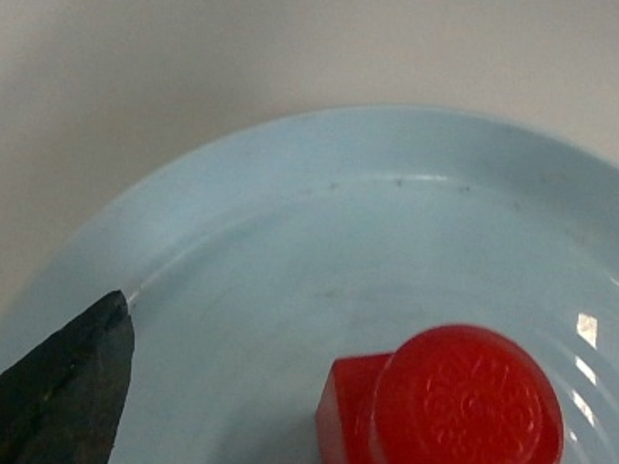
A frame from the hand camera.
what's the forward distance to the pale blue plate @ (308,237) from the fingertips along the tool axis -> 57 millimetres
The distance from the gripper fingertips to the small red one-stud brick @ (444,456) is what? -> 21 millimetres
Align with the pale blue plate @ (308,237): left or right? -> left
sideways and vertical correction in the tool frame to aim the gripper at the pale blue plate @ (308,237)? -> left: 20 millimetres; down: 28 millimetres
